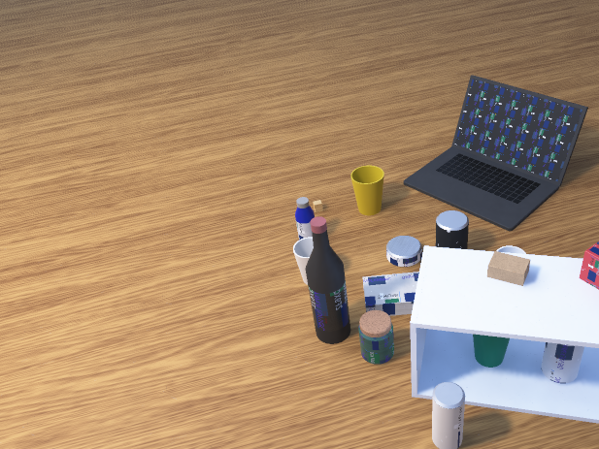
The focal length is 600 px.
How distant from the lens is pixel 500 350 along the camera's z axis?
112.5 centimetres

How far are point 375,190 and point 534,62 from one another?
1064 mm

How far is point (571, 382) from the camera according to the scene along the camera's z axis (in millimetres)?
1111

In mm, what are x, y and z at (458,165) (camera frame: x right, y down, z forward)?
(457, -170, 1718)

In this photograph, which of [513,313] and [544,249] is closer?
[513,313]

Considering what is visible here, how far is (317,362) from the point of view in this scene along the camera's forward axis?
1.243 metres

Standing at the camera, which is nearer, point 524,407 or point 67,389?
point 524,407

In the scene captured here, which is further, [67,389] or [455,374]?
[67,389]

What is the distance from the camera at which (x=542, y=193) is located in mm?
1567

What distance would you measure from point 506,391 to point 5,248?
1358mm

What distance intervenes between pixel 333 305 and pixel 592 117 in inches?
46.09

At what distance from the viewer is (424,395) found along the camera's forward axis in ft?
3.720

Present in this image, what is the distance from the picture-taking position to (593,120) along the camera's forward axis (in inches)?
72.29

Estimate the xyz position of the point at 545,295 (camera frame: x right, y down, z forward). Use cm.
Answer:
(42.5, 12.2, 102.8)

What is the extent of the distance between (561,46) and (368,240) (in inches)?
52.39

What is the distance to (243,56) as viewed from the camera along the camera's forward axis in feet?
8.470

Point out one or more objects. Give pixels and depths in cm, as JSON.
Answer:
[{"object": "box", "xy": [508, 268], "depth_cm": 105.0}, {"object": "can", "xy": [448, 416], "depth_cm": 98.2}]

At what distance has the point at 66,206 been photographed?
6.018ft
